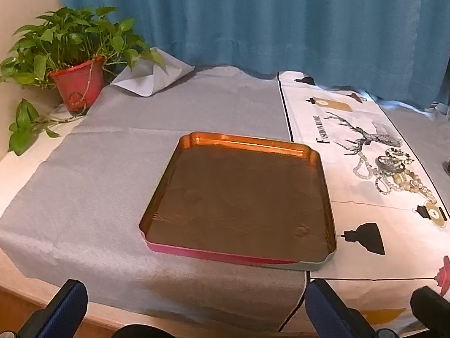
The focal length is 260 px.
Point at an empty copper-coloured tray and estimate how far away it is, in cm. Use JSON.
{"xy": [316, 213], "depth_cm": 34.4}
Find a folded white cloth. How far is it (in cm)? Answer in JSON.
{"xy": [151, 76], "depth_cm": 64.5}
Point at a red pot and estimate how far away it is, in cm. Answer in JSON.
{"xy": [78, 85], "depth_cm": 55.8}
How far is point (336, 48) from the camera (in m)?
0.555
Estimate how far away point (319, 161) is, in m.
0.412
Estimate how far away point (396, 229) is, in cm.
30.8
